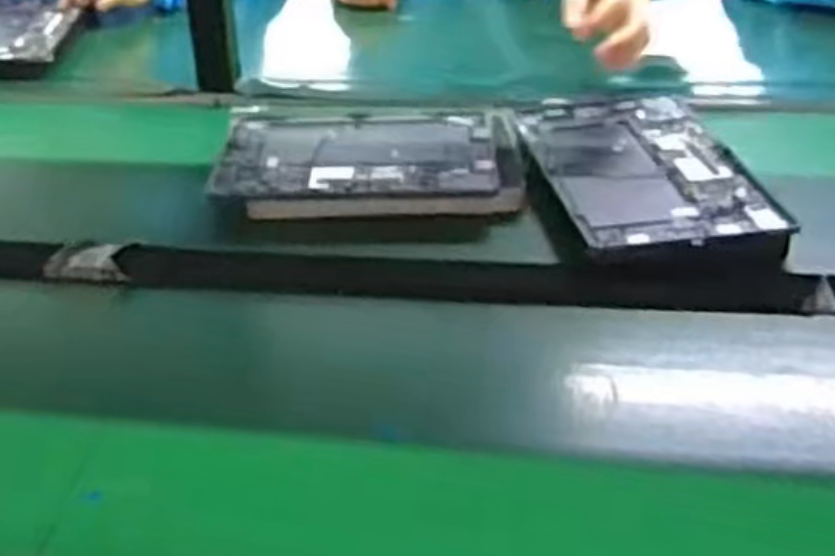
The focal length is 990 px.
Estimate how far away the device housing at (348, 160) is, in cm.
93.9
